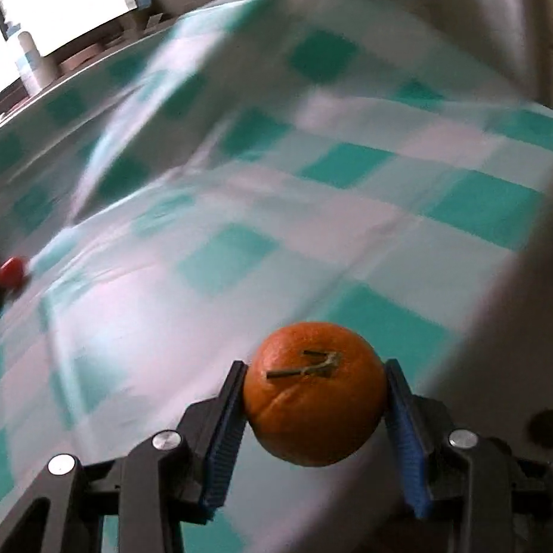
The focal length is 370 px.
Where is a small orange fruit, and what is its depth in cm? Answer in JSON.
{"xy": [313, 389], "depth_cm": 9.0}
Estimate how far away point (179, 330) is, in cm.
18.2
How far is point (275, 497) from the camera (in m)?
0.111
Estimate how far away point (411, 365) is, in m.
0.137
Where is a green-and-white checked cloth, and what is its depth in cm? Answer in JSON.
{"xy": [290, 155], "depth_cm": 28.7}
